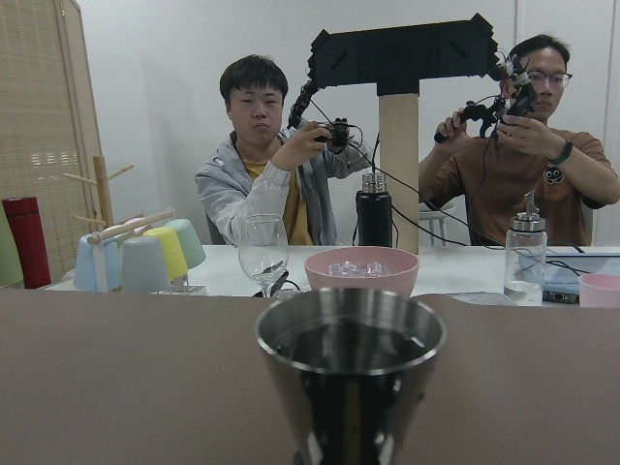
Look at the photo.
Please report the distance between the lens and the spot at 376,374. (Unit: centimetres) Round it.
16
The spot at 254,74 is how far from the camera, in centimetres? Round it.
134
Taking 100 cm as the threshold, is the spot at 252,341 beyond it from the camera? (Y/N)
N
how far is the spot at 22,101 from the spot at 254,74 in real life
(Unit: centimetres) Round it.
84
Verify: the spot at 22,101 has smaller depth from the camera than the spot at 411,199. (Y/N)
N
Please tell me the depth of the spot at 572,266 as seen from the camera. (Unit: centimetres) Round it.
89
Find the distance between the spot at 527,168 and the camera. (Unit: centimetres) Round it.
139
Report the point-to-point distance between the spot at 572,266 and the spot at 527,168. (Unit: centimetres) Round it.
59
